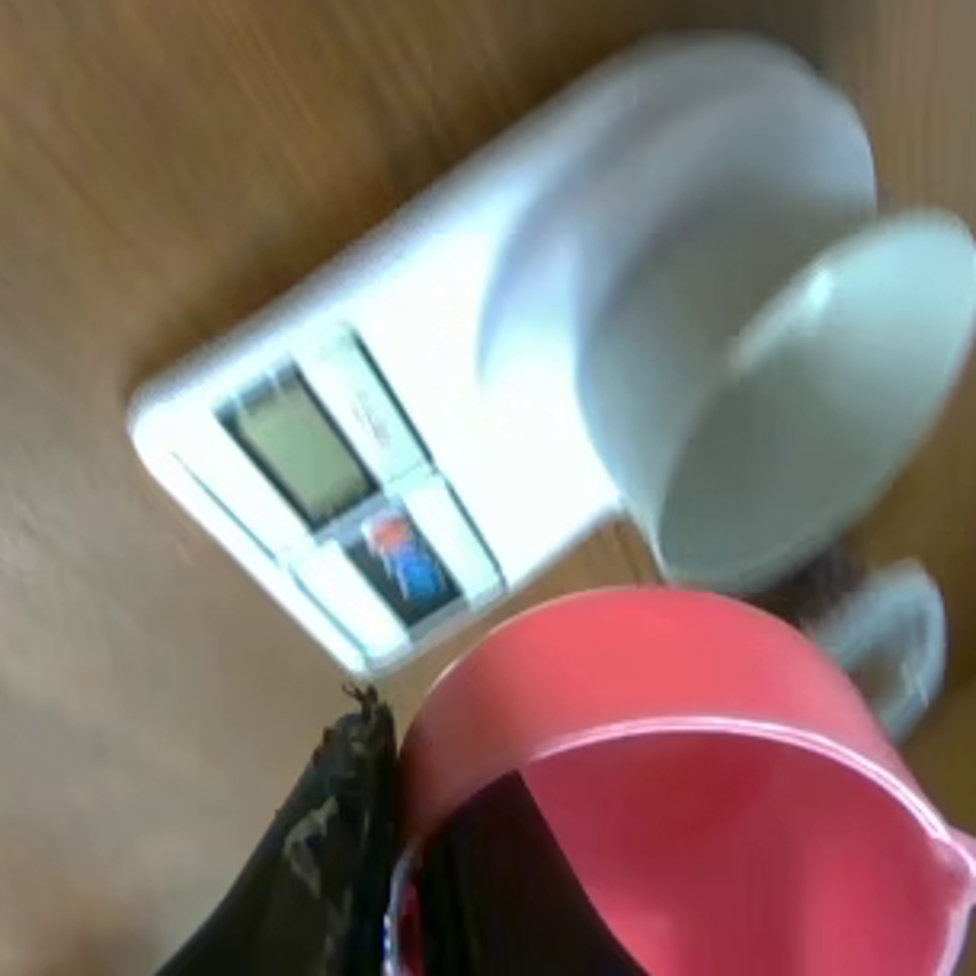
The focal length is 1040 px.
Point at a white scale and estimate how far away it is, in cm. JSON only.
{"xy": [385, 436], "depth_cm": 29.3}
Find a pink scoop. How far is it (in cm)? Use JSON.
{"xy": [769, 859], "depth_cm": 10.3}
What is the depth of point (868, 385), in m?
0.33
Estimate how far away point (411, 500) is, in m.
0.32
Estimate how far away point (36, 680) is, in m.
0.30
